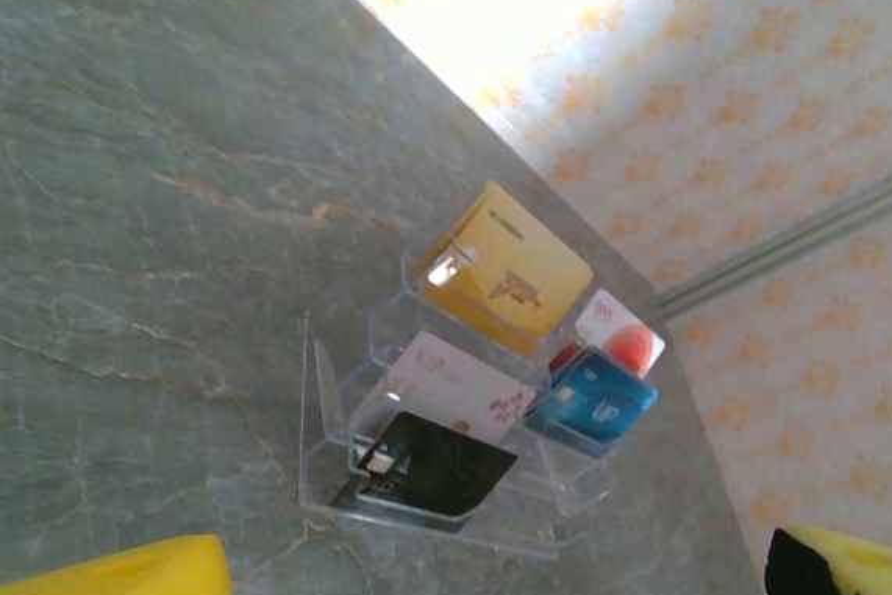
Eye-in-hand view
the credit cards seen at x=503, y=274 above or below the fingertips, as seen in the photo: Above.
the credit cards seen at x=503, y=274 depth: 29 cm.
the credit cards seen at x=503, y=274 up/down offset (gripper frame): 3 cm down.
